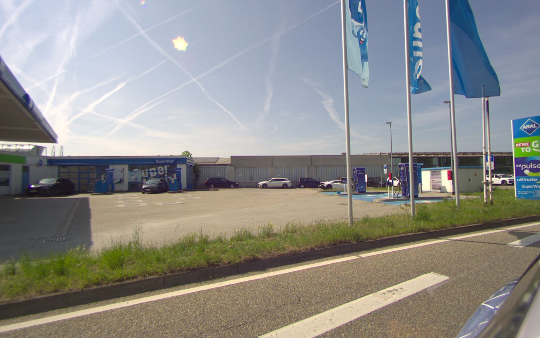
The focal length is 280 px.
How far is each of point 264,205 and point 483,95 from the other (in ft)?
36.3

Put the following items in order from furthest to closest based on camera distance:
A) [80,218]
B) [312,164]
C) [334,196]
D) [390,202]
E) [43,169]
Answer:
1. [312,164]
2. [43,169]
3. [334,196]
4. [390,202]
5. [80,218]

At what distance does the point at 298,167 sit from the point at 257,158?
20.5 feet

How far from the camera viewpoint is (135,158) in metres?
31.4

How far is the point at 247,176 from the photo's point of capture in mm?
41280

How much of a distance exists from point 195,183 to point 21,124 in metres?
22.9

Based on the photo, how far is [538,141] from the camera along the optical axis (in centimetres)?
1248

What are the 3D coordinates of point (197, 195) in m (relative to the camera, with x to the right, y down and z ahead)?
(-6.09, 2.49, 24.72)

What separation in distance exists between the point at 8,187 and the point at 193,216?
23.8m

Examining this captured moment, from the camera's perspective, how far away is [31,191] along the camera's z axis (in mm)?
24539

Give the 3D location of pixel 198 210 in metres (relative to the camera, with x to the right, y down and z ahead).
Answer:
(-3.33, 2.14, 13.78)

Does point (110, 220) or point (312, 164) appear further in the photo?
point (312, 164)

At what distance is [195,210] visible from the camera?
13953mm

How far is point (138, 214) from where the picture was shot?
12.7 meters

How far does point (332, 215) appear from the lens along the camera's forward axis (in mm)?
11645

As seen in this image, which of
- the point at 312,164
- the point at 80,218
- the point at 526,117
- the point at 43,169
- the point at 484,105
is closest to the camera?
the point at 484,105

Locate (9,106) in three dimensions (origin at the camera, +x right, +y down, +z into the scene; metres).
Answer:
(-12.56, -2.79, 13.63)

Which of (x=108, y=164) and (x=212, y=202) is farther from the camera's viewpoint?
(x=108, y=164)

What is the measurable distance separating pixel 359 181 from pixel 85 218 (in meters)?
20.6

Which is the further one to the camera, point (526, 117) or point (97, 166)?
point (97, 166)

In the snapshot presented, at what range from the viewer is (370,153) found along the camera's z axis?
51.1m

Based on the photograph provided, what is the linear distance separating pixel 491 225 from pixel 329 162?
35.3m

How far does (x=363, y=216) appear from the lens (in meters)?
11.1
